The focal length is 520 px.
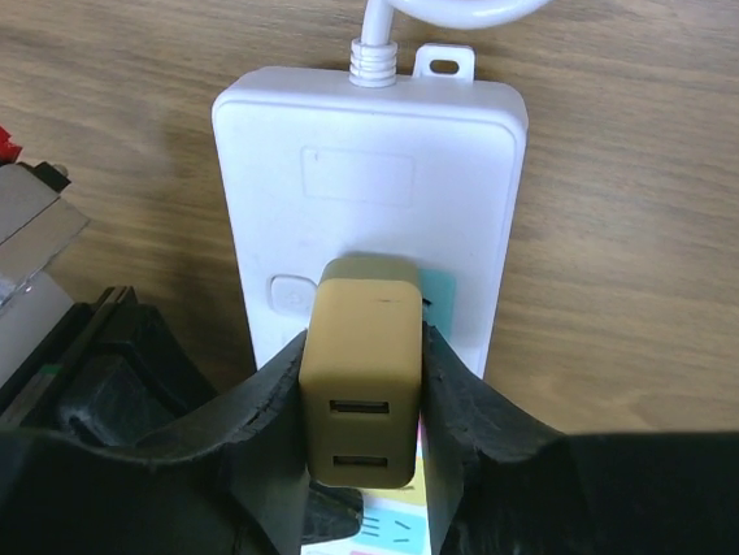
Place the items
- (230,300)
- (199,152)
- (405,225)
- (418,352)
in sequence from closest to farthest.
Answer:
(418,352), (405,225), (199,152), (230,300)

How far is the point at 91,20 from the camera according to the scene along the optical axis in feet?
0.568

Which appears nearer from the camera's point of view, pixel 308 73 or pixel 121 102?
pixel 308 73

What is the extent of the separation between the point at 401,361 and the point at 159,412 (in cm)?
9.8

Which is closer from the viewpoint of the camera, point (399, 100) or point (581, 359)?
point (399, 100)

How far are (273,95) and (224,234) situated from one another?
0.091m

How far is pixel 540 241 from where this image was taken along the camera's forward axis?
180 millimetres

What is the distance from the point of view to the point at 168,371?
17.7 cm

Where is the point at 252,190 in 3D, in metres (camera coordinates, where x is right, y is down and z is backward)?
(-0.032, -0.024, -0.143)

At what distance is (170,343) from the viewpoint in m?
0.183

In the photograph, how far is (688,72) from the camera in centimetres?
14.3

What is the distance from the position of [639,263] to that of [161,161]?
179 millimetres

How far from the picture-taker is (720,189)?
158mm

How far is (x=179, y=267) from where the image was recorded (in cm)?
22.2

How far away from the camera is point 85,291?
0.242 m

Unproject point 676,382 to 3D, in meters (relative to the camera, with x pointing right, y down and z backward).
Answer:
(0.122, 0.042, -0.199)

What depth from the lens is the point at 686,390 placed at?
0.200 m

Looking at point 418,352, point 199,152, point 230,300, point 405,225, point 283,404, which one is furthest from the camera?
point 230,300

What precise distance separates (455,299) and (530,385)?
87mm

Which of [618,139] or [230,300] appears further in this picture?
[230,300]

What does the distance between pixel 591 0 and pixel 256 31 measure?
10.1cm

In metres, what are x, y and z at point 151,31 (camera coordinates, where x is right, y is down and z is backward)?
(-0.072, -0.082, -0.171)

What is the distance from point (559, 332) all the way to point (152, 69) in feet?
0.581
